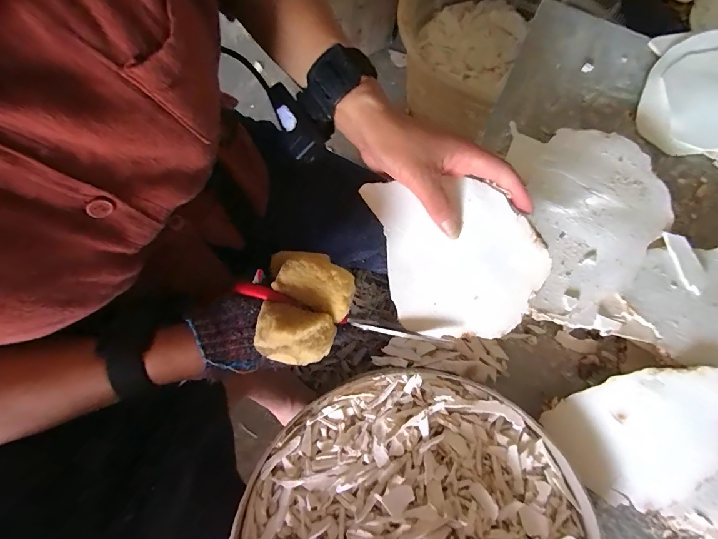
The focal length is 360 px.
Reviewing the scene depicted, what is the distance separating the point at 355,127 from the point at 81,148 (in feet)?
0.612

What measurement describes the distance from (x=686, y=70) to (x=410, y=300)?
1.455ft

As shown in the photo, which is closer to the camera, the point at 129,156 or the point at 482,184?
the point at 129,156

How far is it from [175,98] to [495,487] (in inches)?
15.24

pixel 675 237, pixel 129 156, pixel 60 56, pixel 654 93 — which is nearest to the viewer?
pixel 60 56

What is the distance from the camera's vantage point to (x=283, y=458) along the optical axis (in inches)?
12.66

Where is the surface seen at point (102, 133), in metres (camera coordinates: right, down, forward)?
(-0.132, -0.070, 0.187)

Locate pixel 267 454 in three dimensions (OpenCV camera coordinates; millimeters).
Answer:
(-81, 163, 320)

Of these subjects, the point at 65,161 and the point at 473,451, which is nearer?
the point at 65,161

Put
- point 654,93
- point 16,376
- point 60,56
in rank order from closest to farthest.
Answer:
point 60,56 → point 16,376 → point 654,93

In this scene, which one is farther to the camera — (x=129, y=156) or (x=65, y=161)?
(x=129, y=156)

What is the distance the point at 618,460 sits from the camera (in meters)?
0.332

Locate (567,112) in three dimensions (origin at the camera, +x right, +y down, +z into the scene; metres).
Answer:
(0.251, -0.188, 0.435)

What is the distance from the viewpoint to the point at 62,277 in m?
0.207

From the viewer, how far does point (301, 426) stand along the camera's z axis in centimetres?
33.0

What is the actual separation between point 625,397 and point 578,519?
0.116 metres

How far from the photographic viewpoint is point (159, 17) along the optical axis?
0.619ft

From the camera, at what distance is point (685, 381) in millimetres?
314

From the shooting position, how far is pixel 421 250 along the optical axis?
1.028ft

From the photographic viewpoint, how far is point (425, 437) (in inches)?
12.92

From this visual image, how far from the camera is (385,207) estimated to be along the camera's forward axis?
317 mm

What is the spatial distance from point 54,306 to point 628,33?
2.116ft

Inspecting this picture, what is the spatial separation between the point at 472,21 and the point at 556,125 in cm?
75.1
